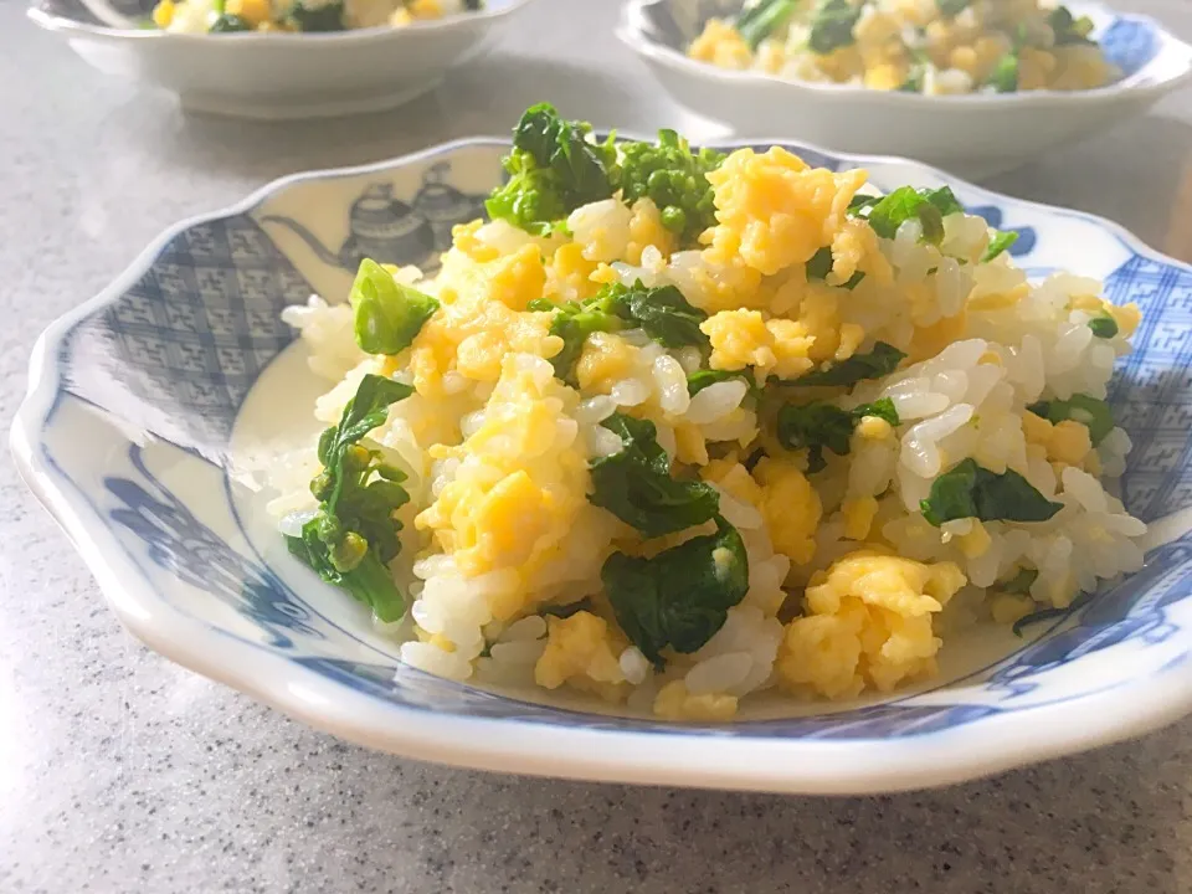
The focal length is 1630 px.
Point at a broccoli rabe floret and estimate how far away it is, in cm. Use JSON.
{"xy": [553, 171], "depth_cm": 25.8}
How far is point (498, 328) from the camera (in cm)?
23.3
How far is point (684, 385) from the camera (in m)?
0.224
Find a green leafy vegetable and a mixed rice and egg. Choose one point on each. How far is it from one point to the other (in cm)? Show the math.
Green leafy vegetable: at (356, 504), depth: about 22.9 cm
Mixed rice and egg: at (705, 433), depth: about 22.6 cm
Difference in the image plane: about 5.0 cm
Depth difference = 22.9 - 22.6 = 0.3 cm
Distance = sqrt(difference in the image plane^2 + depth difference^2) = sqrt(5.0^2 + 0.3^2) = 5.0 cm
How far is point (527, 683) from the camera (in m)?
0.216
